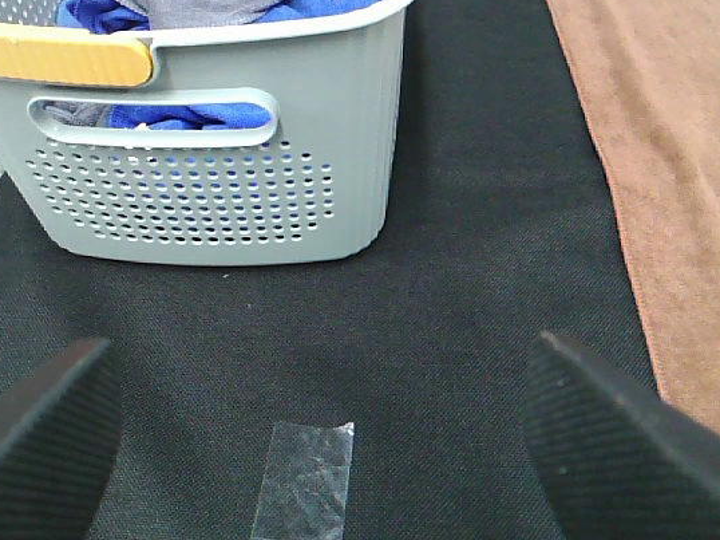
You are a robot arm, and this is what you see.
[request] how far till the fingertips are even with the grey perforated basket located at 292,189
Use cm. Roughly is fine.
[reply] About 24 centimetres.
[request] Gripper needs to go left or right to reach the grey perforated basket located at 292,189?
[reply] Left.
